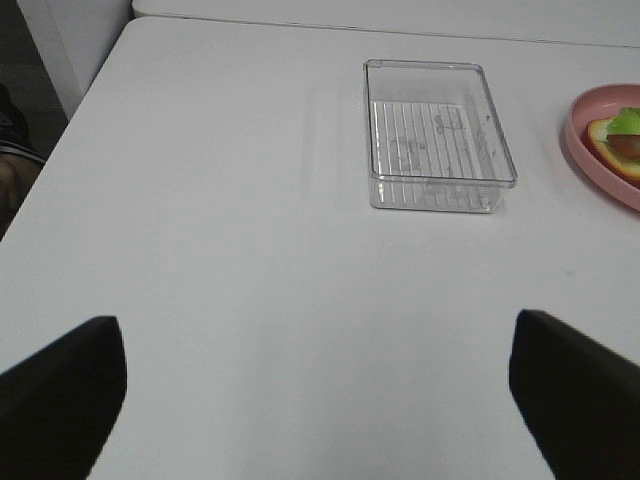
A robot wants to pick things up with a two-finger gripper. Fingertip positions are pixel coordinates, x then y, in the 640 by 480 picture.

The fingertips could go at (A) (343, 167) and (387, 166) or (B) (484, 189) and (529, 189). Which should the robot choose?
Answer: A

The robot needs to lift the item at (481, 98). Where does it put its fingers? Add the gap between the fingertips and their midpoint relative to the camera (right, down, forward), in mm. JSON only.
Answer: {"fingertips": [[343, 143], [387, 141]], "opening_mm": 46, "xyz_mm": [50, -80, 520]}

